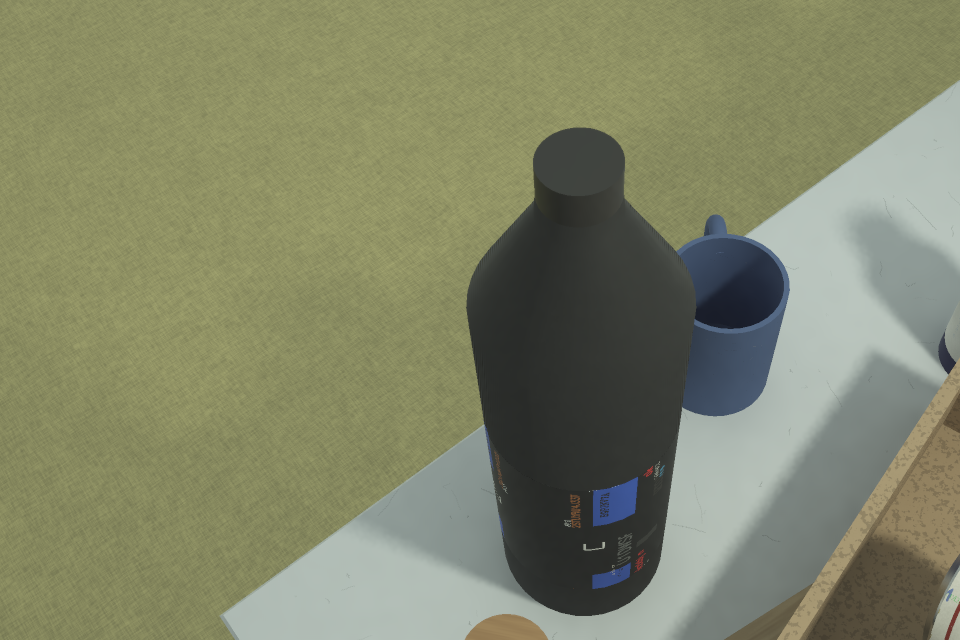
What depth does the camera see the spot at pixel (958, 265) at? 27.5 inches.
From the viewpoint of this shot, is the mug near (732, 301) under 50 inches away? Yes.
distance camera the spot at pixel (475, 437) 25.9 inches.
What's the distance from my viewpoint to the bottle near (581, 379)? 15.6 inches.
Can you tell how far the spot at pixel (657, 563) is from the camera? 23.4 inches.
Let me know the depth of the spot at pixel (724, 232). 24.9 inches.
